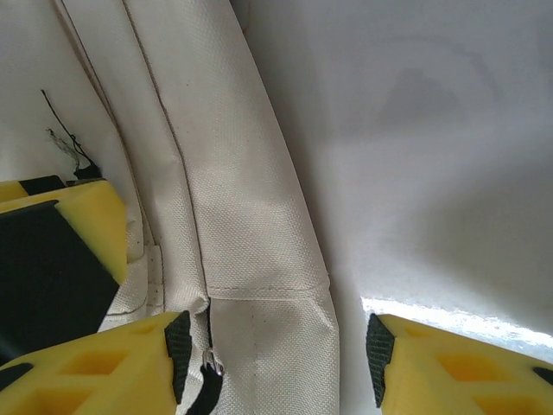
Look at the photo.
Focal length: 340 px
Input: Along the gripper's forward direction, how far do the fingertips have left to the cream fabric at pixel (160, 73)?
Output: approximately 0.061 m
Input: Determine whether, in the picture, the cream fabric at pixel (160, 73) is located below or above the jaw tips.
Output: above
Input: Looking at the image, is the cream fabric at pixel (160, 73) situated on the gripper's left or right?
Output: left
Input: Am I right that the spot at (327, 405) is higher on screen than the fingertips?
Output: no
